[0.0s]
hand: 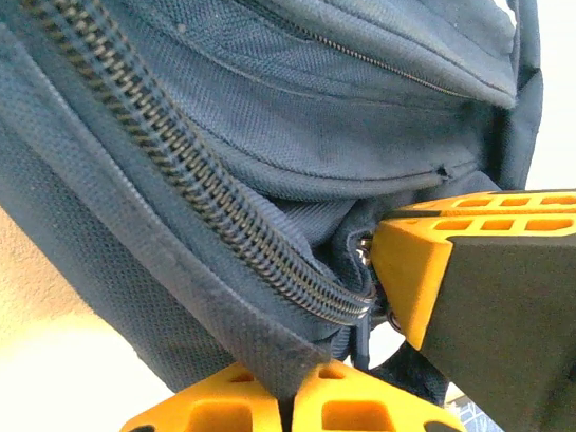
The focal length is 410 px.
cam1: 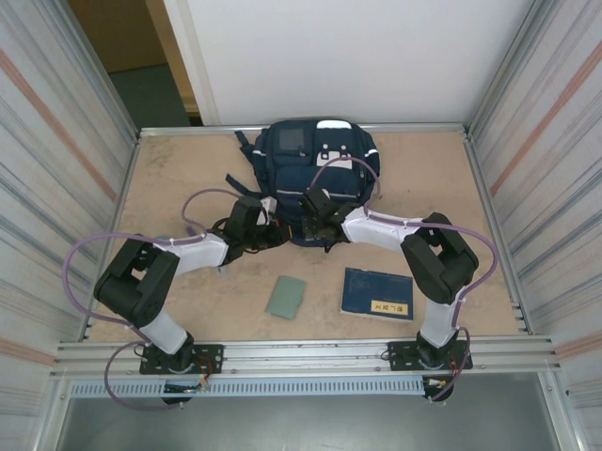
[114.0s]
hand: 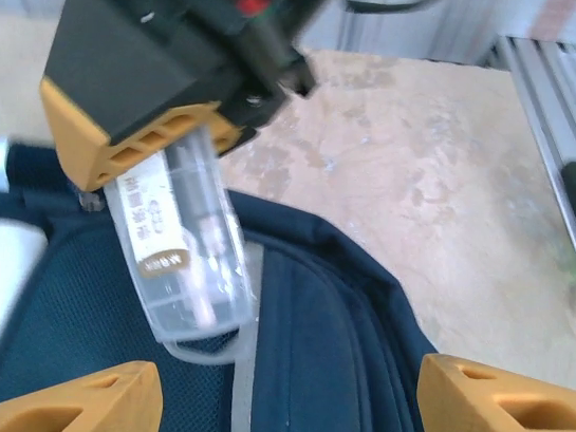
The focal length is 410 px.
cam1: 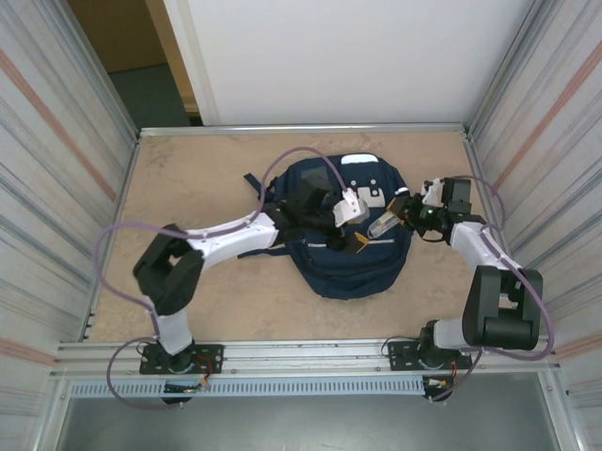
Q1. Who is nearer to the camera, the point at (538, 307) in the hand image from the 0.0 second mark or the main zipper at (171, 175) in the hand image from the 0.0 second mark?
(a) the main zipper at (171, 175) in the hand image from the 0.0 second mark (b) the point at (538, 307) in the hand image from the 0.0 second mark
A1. a

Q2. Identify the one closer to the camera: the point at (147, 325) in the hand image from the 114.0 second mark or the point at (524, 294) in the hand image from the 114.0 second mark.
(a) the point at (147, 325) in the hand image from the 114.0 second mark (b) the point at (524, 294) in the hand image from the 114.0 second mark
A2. a

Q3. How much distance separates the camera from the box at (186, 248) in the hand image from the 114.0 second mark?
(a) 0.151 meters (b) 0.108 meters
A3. a

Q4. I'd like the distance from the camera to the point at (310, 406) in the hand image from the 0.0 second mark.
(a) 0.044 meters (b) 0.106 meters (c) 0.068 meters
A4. c

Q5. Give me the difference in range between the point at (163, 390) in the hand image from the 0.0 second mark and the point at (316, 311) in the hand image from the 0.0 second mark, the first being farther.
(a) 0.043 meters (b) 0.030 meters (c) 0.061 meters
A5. a

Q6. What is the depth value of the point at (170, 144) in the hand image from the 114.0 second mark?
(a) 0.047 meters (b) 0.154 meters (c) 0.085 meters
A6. b

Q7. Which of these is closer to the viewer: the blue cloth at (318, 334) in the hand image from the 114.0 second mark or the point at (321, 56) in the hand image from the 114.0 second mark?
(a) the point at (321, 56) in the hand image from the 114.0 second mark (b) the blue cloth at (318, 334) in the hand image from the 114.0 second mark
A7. b

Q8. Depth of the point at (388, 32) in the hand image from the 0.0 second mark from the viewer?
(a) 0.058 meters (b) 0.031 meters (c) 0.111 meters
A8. c

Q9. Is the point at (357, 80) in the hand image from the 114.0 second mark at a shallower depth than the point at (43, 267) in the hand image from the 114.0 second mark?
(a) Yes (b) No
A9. b

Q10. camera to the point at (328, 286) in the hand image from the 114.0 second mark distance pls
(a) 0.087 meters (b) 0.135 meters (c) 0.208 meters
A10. c

